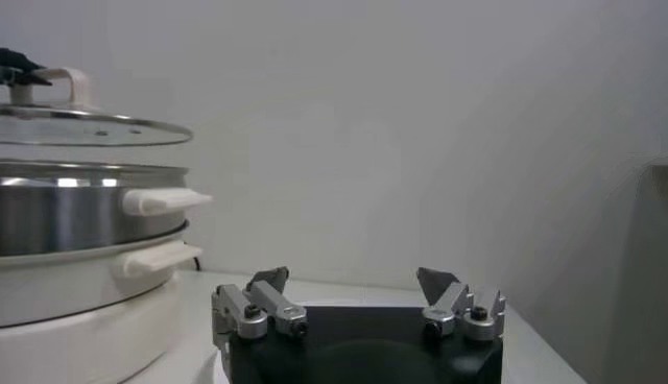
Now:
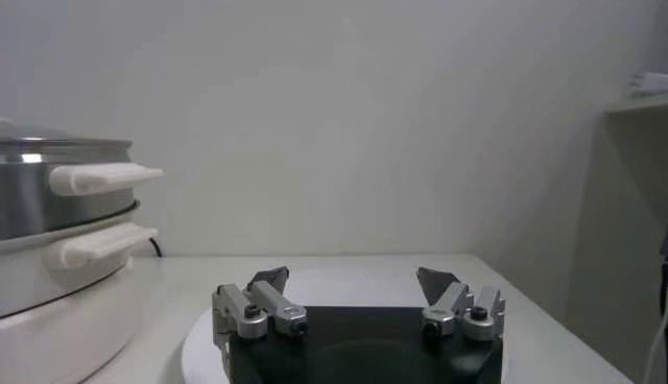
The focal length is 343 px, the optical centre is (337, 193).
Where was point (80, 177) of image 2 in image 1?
[147, 200]
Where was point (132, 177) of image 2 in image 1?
[186, 202]
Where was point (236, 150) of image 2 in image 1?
[276, 177]
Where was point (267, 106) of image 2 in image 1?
[309, 139]
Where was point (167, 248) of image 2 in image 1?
[206, 265]
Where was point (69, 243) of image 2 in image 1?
[131, 256]
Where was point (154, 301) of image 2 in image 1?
[191, 312]
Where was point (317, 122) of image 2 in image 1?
[354, 156]
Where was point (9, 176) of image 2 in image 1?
[91, 197]
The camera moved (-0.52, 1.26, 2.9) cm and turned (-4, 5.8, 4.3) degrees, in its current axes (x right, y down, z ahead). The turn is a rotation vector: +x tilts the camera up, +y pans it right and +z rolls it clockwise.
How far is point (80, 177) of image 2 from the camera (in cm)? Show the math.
Same point in image 1: (147, 200)
Lens distortion: small
Without the rotation = (147, 200) rotated by (4, -5.8, -4.3) degrees = (99, 192)
Shift in x = 99 − 80 = 19 px
Pixels from centre = 99 − 337 = -238 px
Depth = (focal length × move right − pixels from centre × move ahead) / shift = (343 × (-0.52) − (-238) × 2.9) / 19 = (-178.36 − (-690.2)) / 19 = 511.84 / 19 = 26.9 cm
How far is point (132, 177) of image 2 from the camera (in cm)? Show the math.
Same point in image 1: (186, 202)
Lens distortion: small
Without the rotation = (186, 202) rotated by (4, -5.8, -4.3) degrees = (143, 191)
Shift in y = 191 − 177 = 14 px
Pixels from centre = 191 − 193 = -2 px
Depth = (focal length × move down − pixels from centre × move ahead) / shift = (343 × 1.26 − (-2) × 2.9) / 14 = (432.18 − (-5.8)) / 14 = 437.98 / 14 = 31.3 cm
